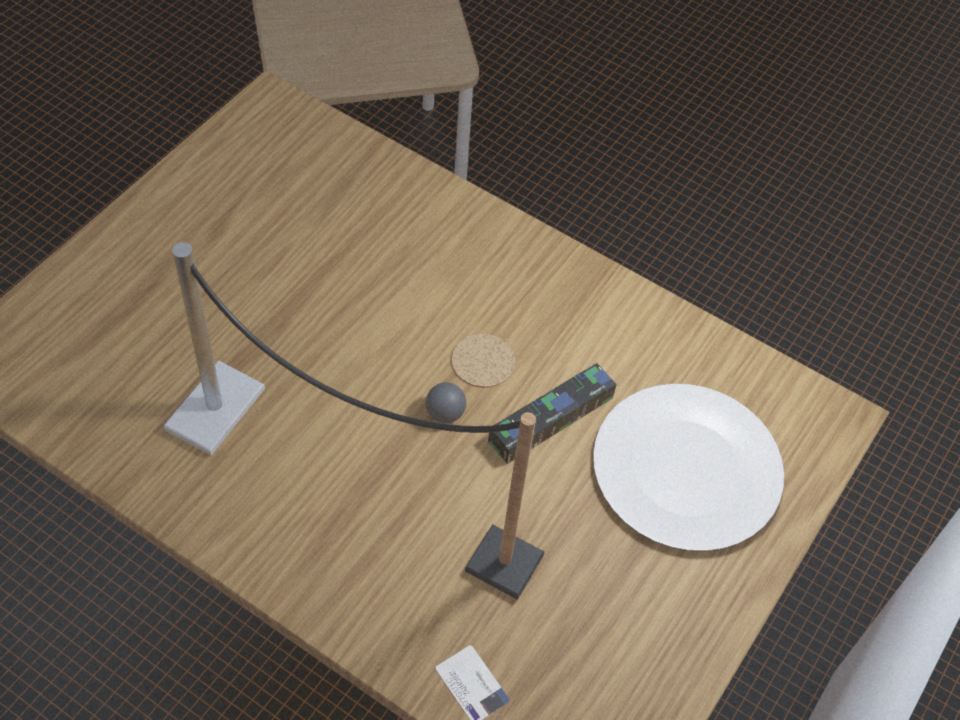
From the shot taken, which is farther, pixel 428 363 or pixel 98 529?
pixel 98 529

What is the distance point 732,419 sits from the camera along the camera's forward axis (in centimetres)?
181.8

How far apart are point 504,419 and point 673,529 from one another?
0.269m

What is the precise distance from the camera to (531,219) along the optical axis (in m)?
2.021

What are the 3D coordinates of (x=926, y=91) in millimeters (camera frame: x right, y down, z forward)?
(1172, -705, 3405)

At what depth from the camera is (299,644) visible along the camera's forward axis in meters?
1.628

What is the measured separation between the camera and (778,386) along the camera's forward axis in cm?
186.8

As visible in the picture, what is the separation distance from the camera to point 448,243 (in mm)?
1984

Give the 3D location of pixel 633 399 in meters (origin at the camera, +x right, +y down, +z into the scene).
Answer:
(0.216, 0.056, 1.824)

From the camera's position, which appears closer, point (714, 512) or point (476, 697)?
point (476, 697)

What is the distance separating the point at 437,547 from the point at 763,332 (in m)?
1.449

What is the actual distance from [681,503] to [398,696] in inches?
18.14

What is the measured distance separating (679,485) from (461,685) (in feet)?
1.345

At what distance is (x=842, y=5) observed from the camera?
3.582m

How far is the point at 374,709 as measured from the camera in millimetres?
2384

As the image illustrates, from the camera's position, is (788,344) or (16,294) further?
(788,344)

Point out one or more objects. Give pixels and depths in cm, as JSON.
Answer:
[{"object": "box", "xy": [557, 409], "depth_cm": 177.9}, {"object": "plate", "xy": [688, 467], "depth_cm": 177.8}]

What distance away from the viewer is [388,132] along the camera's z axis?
3.212 metres
